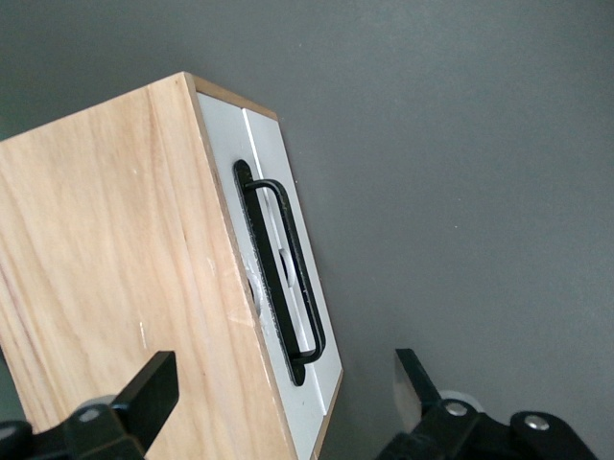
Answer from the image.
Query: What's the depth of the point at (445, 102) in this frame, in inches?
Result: approximately 16.4 in
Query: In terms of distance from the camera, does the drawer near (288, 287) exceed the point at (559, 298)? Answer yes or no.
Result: no
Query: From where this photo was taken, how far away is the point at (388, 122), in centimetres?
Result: approximately 43.6 cm
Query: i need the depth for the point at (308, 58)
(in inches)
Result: approximately 17.5 in
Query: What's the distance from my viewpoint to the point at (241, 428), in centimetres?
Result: approximately 29.5 cm
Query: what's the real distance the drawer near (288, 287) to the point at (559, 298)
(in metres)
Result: approximately 0.318 m
